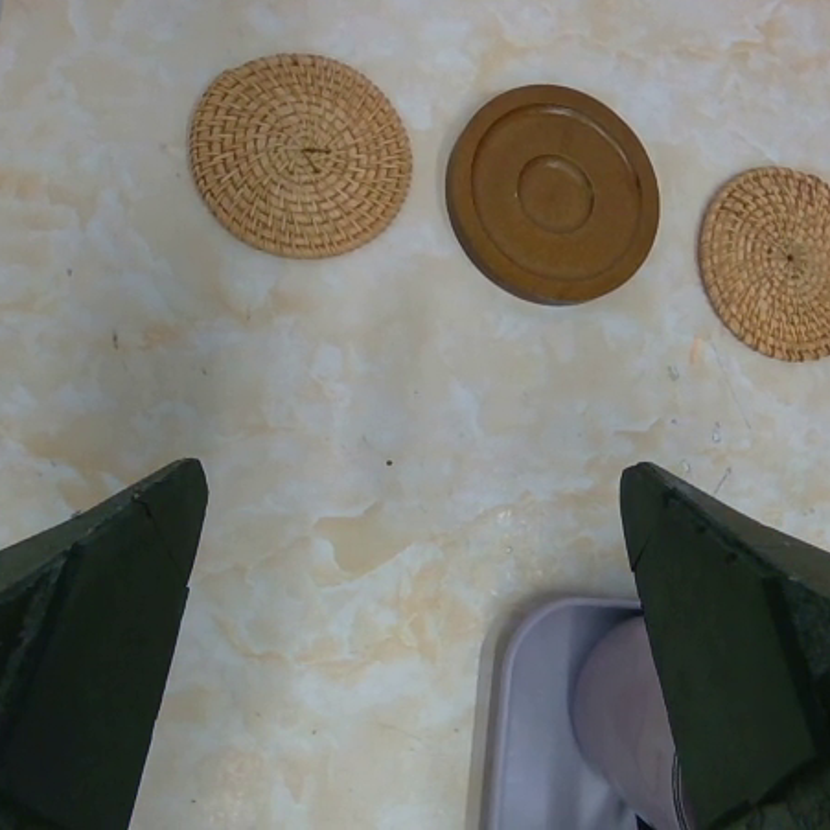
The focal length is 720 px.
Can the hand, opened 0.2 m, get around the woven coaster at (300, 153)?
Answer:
yes
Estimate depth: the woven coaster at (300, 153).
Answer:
0.324 m
